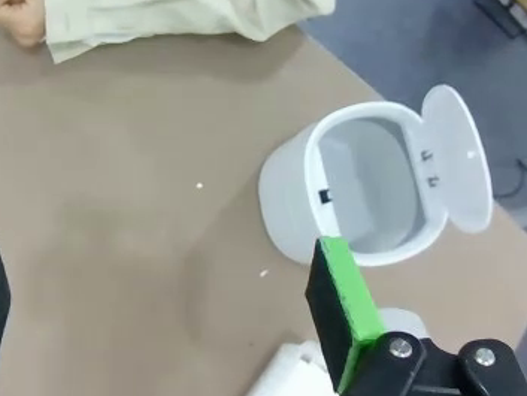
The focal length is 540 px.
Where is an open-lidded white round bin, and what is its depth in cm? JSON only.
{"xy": [375, 177], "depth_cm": 51.2}
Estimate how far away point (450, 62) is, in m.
1.68
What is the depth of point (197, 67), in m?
0.56
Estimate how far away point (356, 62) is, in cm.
160.6
